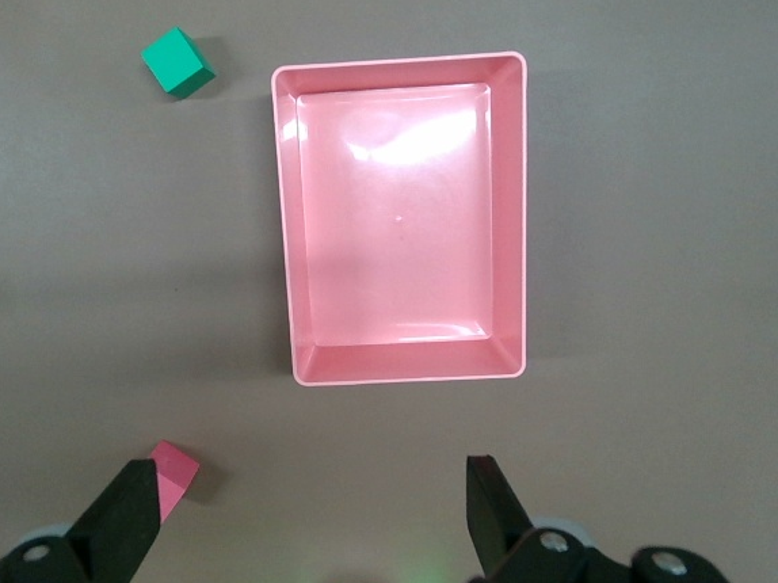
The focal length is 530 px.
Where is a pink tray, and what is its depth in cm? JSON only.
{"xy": [403, 152], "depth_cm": 60.1}
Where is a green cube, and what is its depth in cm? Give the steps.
Pixel: (174, 57)
Edge pixels: (157, 78), (198, 49)
Apparent size = sqrt((198 - 157)^2 + (78 - 49)^2) = 50 px
Actual size ≈ 5.3 cm
Depth = focal length * actual size / apparent size = 530 * 5.3 / 50 = 56.2 cm
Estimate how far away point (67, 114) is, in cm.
60.8
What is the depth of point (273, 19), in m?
0.58
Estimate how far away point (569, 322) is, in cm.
63.1
